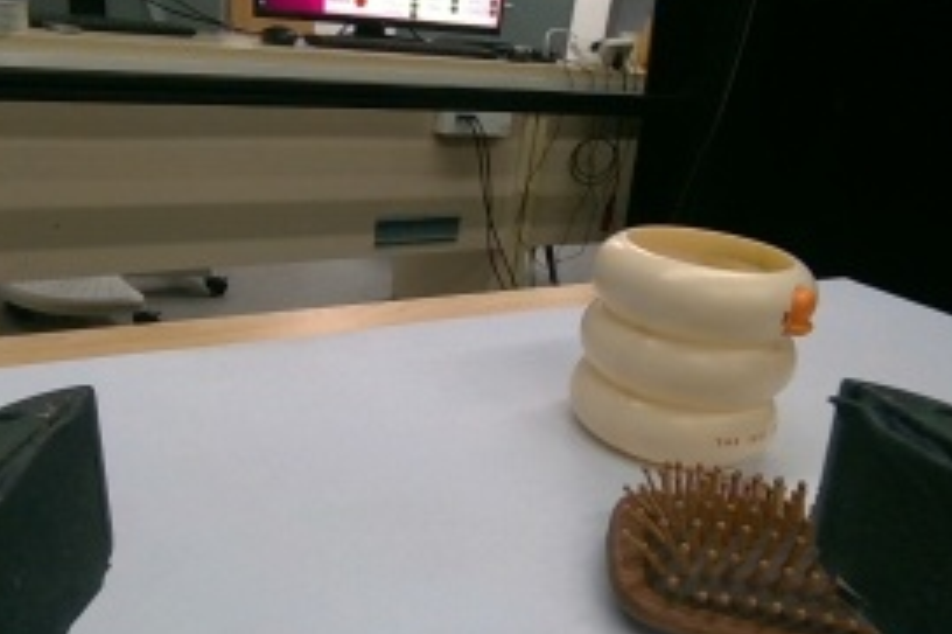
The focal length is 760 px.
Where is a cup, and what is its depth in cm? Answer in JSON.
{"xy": [691, 345], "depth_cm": 33.7}
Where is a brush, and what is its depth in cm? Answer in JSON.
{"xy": [733, 562], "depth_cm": 26.0}
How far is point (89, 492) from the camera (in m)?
0.085
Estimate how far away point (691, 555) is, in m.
0.263
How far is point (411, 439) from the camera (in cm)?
37.4
